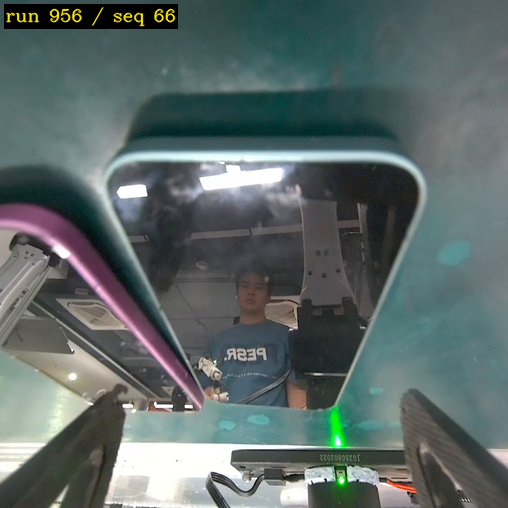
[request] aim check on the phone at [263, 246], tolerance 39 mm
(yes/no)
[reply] no
